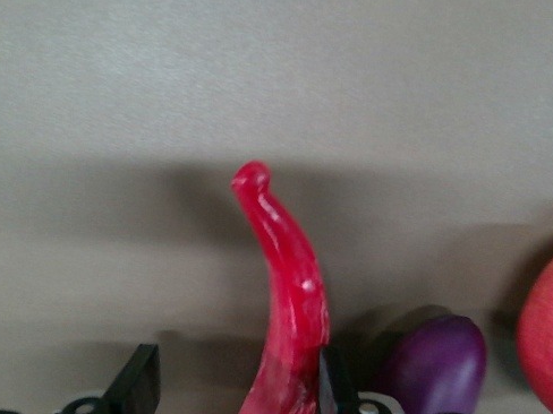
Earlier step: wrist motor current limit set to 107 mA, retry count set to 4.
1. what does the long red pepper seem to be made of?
It looks like glossy plastic.
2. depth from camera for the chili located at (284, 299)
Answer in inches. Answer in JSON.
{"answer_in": 6.0}
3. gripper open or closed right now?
open, jaws apart
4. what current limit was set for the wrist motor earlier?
107 mA
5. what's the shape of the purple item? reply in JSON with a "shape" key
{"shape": "oval"}
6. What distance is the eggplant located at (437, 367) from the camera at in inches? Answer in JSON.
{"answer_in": 6.4}
